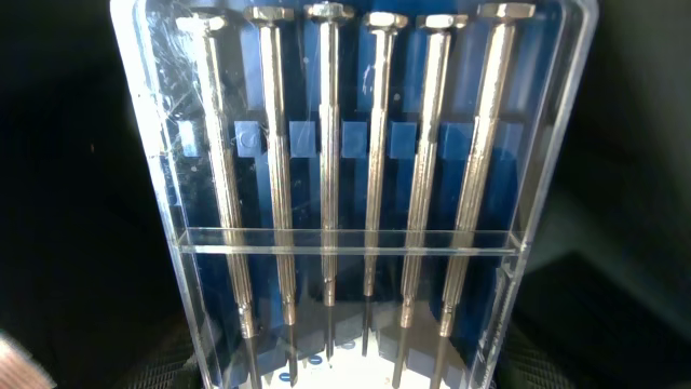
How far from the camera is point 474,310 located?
76mm

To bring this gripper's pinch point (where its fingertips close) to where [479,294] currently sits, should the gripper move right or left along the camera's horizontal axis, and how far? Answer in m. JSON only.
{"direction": "right", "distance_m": 0.030}

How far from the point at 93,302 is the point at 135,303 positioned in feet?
0.06

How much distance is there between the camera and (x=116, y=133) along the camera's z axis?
0.537ft

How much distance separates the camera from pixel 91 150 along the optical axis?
165 mm

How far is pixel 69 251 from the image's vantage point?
0.473ft

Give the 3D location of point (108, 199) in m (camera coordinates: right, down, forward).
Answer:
(-0.115, 0.003, 0.171)

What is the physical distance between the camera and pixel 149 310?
16.0 cm

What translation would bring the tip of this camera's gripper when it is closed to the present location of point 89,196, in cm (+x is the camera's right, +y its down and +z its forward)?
(-12.0, -3.3, 7.1)

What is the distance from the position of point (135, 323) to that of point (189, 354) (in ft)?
0.33

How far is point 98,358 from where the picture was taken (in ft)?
0.43

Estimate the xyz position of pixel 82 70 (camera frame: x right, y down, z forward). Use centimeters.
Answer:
(-10.1, -4.7, 13.5)

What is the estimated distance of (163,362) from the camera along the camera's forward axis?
0.211 feet

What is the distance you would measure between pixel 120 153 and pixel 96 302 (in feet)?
0.22

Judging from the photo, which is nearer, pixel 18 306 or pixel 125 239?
pixel 18 306

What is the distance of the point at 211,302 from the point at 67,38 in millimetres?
107

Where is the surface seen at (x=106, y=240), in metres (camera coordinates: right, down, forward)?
(-0.109, 0.022, 0.161)

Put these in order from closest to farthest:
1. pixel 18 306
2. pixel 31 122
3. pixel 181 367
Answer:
pixel 181 367
pixel 18 306
pixel 31 122

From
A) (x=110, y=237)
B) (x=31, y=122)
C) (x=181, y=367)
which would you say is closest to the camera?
(x=181, y=367)

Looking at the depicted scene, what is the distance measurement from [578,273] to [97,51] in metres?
0.23

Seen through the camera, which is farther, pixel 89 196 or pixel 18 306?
pixel 89 196

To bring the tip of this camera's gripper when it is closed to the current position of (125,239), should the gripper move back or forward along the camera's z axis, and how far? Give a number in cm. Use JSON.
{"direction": "forward", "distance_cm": 7.5}

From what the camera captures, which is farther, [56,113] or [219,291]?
[56,113]

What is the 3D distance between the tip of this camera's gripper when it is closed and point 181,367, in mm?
41

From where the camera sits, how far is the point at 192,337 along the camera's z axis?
7.1 cm

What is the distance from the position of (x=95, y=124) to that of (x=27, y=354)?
98 millimetres

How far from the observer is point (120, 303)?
5.93 inches
